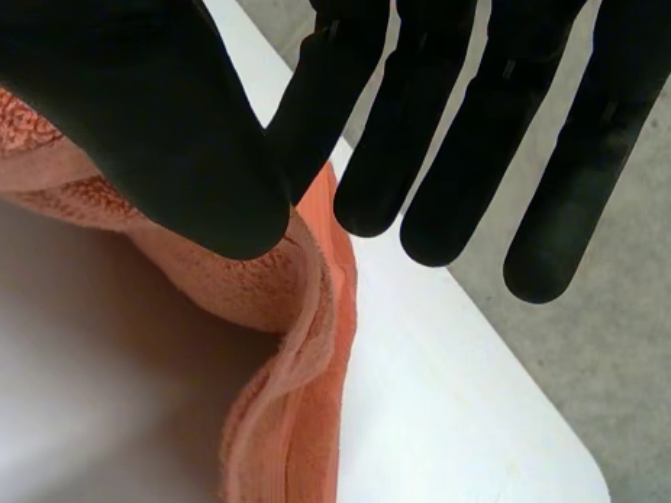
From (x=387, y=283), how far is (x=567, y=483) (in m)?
0.27

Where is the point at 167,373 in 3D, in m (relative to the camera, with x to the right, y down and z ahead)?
(-0.089, 0.065, 0.304)

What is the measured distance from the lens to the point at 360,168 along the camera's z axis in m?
0.14

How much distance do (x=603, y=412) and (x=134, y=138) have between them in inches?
26.37

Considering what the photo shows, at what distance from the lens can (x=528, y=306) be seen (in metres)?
0.64

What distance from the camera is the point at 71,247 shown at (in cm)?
31.6

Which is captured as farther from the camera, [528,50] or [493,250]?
[493,250]

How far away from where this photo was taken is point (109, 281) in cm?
31.8

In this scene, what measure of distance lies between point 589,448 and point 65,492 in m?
0.58

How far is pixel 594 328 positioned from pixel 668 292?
0.08 metres

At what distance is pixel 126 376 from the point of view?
288 mm

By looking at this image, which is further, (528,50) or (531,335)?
(531,335)

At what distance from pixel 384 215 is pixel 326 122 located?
0.084 ft

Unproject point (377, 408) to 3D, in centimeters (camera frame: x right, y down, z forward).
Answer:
(3.1, 11.4, 40.8)

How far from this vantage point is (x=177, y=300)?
1.119 ft

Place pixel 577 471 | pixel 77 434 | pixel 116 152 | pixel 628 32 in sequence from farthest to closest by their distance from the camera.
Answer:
pixel 577 471
pixel 77 434
pixel 628 32
pixel 116 152

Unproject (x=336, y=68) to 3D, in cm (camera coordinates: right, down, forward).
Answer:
(0.1, -4.2, 13.4)

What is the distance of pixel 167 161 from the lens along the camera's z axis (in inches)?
2.67

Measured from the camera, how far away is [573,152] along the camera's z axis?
0.12 m

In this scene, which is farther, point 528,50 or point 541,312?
point 541,312

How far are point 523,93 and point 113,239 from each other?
273 millimetres

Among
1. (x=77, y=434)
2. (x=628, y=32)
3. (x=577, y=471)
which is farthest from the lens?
(x=577, y=471)

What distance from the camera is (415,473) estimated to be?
38.8 centimetres
